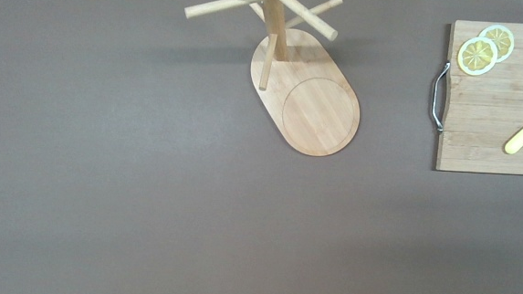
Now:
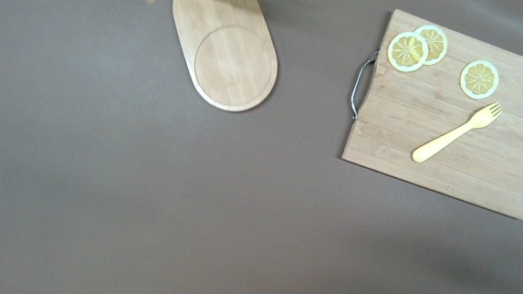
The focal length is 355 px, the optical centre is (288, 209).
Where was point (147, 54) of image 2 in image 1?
[237, 125]
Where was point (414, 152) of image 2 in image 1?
[506, 146]
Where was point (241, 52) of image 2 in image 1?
[322, 100]
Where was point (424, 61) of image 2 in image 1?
[496, 60]
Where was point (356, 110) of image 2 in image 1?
[440, 123]
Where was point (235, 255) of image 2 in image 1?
[358, 283]
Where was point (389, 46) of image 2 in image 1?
[458, 55]
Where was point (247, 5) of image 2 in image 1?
[318, 56]
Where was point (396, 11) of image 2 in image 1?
[457, 22]
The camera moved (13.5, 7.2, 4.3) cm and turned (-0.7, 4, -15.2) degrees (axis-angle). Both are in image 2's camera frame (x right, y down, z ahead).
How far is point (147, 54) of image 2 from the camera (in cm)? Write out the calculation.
In image 1: (237, 125)
Lens distortion: small
With the camera's turn undone = (237, 125) rotated by (0.7, -4, 15.2) degrees = (236, 106)
Shift in x = 236 − 147 = 89 px
Pixels from centre = 236 − 288 = -52 px
Depth = (focal length × move right − pixels from centre × move ahead) ÷ shift = (355 × 13.5 − (-52) × 4.3) ÷ 89 = (4792.5 − (-223.6)) ÷ 89 = 5016.1 ÷ 89 = 56.4 cm
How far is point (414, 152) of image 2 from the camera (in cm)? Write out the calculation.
In image 1: (506, 146)
Lens distortion: small
With the camera's turn undone = (506, 146) rotated by (0.7, -4, 15.2) degrees = (483, 198)
Shift in x = 483 − 414 = 69 px
Pixels from centre = 483 − 288 = 195 px
Depth = (focal length × move right − pixels from centre × move ahead) ÷ shift = (355 × 13.5 − 195 × 4.3) ÷ 69 = (4792.5 − 838.5) ÷ 69 = 3954 ÷ 69 = 57.3 cm
